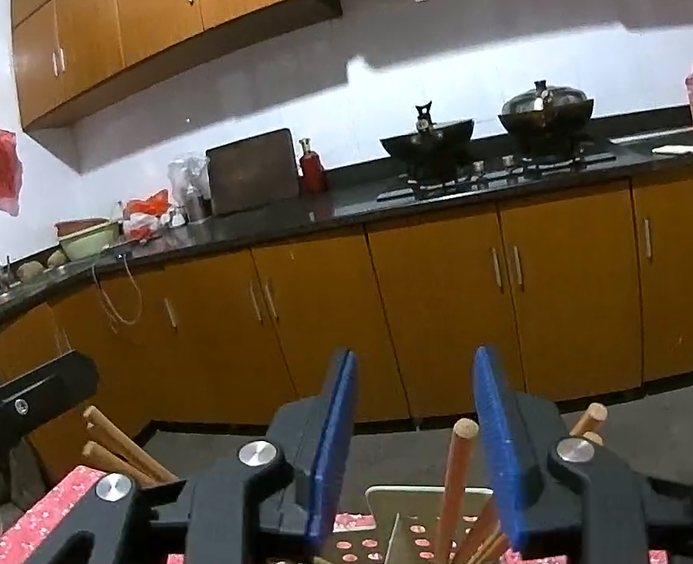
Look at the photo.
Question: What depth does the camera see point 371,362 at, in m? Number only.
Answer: 1.52

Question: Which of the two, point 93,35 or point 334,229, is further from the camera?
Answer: point 93,35

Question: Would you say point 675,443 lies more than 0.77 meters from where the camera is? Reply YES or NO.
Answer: YES

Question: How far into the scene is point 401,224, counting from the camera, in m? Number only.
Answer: 1.34

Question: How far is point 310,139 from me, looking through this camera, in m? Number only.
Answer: 1.93

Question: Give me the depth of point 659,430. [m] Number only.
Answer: 1.17

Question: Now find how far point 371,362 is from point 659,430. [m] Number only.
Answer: 0.91

